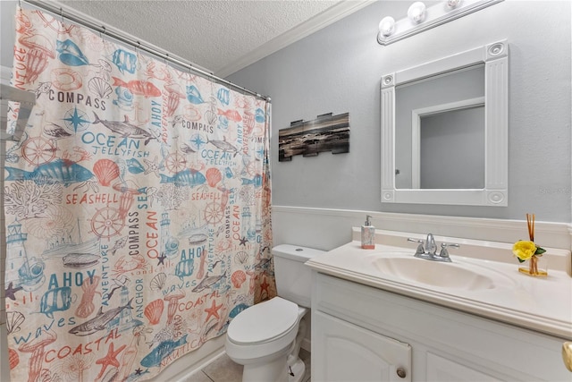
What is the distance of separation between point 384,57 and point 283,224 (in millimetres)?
1319

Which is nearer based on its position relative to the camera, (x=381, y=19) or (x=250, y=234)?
(x=381, y=19)

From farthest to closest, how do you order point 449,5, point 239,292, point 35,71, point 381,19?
point 239,292 > point 381,19 > point 449,5 > point 35,71

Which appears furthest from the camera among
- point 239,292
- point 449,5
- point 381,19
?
point 239,292

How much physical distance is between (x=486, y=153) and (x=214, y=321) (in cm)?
186

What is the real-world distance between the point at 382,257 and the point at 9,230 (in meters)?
1.60

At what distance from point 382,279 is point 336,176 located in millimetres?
828

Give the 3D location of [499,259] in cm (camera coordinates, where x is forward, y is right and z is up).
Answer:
(96, 93, -30)

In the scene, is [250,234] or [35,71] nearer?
[35,71]

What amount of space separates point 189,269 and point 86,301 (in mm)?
486

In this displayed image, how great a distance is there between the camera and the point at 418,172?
3.92 feet

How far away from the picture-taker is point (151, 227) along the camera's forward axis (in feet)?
4.02

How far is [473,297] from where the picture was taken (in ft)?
2.19

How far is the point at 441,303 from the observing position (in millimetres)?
685

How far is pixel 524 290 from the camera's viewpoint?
2.34 feet

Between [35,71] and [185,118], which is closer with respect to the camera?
[35,71]

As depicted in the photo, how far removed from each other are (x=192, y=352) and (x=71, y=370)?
1.98 ft

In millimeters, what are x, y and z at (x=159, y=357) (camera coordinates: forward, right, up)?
(1270, -727, -955)

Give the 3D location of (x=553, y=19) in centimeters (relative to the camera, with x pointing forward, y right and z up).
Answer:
(91, 110, 71)

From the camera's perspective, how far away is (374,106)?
1.34 meters

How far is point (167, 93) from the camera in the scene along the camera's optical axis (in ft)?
4.27

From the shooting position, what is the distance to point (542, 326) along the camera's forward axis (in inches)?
21.7

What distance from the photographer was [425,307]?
28.5 inches
